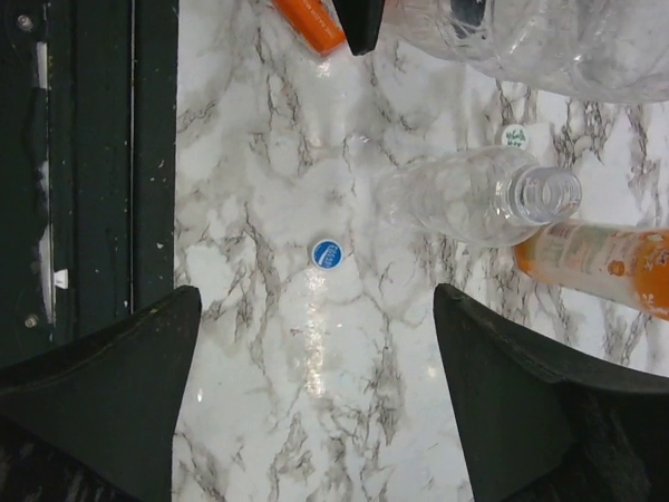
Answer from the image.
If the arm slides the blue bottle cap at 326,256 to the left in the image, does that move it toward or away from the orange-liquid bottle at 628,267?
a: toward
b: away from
b
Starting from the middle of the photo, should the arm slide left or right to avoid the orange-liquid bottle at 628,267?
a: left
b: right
a
